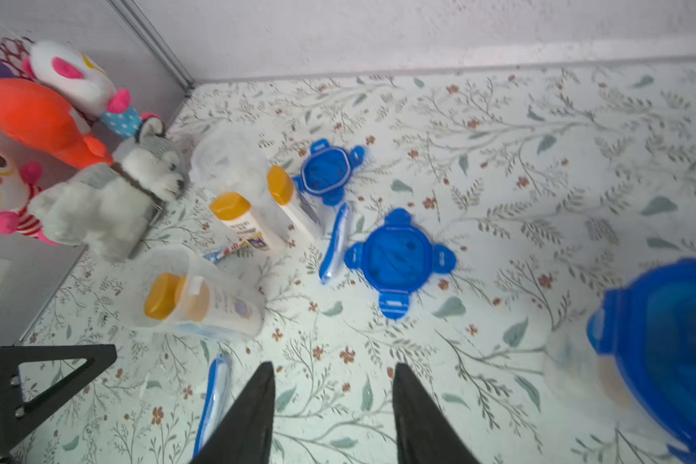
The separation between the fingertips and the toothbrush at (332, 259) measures 10 inches.
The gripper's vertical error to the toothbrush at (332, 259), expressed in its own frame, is 4 inches down.
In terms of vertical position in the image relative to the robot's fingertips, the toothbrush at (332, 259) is further up.
